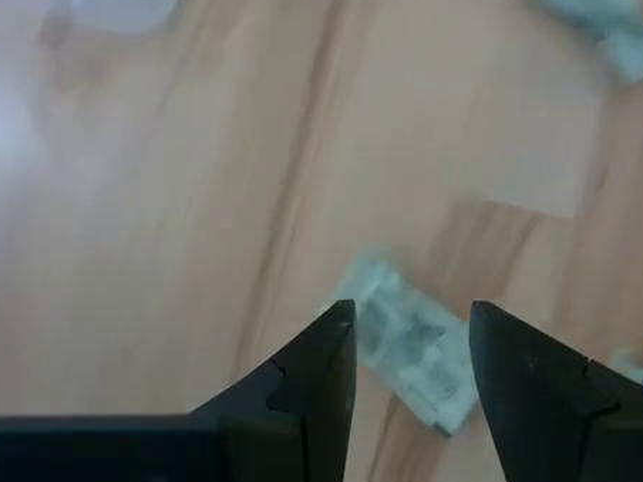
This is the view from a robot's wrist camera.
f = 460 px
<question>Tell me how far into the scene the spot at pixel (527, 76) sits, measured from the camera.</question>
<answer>6.0 inches.</answer>
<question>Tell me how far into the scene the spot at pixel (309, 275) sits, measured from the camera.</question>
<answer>6.4 inches.</answer>
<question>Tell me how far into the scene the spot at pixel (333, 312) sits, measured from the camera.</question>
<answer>3.9 inches.</answer>
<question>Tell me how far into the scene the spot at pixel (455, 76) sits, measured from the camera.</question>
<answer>6.2 inches.</answer>
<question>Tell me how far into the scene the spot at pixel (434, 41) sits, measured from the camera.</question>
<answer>6.4 inches.</answer>
